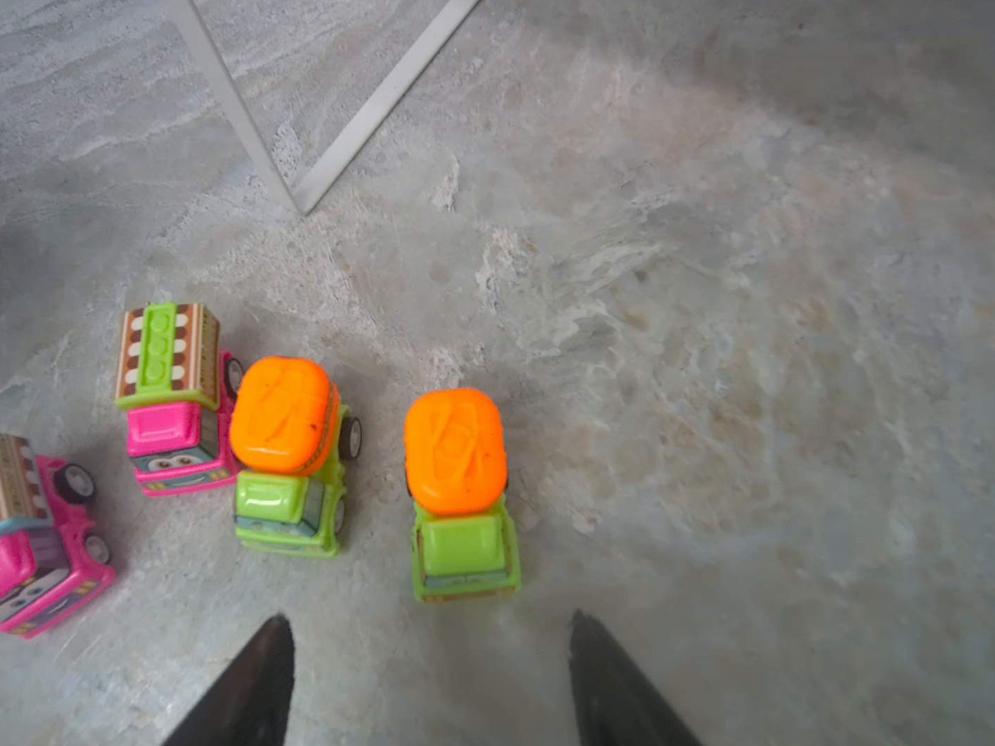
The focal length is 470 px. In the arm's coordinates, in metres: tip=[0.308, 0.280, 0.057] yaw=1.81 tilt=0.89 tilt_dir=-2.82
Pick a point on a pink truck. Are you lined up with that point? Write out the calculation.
Pink truck: at (20, 554)
Spot straight below the gripper: (441, 628)
Error right in the picture ≈ -0.111 m
Error up in the picture ≈ 0.019 m
Picture right, in the arm's axes = (cos(yaw), sin(yaw)) = (cos(1.81), sin(1.81)) = (-0.237, 0.972)
Picture up, in the arm's axes = (-sin(yaw), cos(yaw)) = (-0.972, -0.237)
Move = error right × picture right + error up × picture up = -0.111 × (-0.237, 0.972) + 0.019 × (-0.972, -0.237) = (0.008, -0.112) m
Goal = tip + move = (0.308, 0.280) + (0.008, -0.112) = (0.316, 0.168) m
Length of the move = √(0.008² + (-0.112)²) = 0.112 m
Lined up (within 0.02 m)? 0.112 ≥ 0.02, so no
